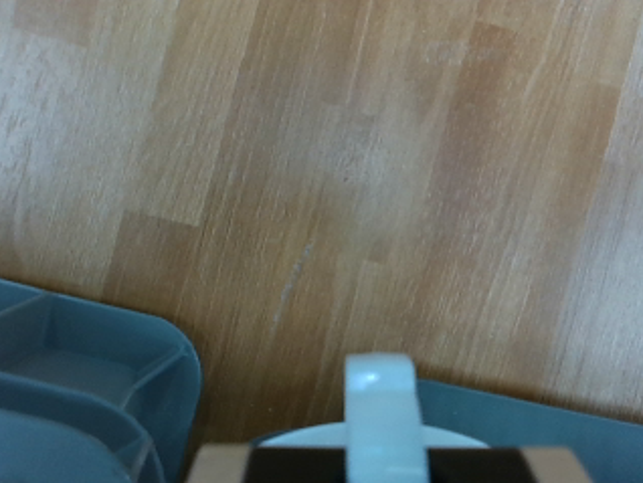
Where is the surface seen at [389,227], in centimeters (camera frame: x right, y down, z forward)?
(2.6, -0.6, 24.0)

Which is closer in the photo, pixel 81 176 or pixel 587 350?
pixel 81 176

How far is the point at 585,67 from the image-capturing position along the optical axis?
0.801 feet

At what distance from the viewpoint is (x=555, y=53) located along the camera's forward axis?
0.24 metres

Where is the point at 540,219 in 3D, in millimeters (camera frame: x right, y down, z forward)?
(87, -9, 246)

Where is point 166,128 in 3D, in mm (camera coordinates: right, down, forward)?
(-57, -42, 229)

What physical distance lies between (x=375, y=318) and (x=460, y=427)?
5.0cm

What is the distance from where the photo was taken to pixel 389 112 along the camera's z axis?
0.778ft

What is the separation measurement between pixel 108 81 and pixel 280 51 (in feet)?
0.21

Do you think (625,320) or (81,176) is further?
(625,320)

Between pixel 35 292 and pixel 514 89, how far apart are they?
0.19 metres

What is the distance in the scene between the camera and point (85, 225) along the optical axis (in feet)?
0.75

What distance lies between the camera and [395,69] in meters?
0.24

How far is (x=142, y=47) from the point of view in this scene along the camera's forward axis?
0.23m

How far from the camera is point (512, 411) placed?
0.23 m

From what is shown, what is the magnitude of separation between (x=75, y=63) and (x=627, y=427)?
0.24 metres

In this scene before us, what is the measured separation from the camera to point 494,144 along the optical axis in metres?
0.24

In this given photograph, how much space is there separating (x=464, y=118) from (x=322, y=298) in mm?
89

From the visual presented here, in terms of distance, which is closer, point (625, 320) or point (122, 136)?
point (122, 136)

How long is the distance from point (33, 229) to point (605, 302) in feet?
0.73

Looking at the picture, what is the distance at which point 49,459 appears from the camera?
0.12m
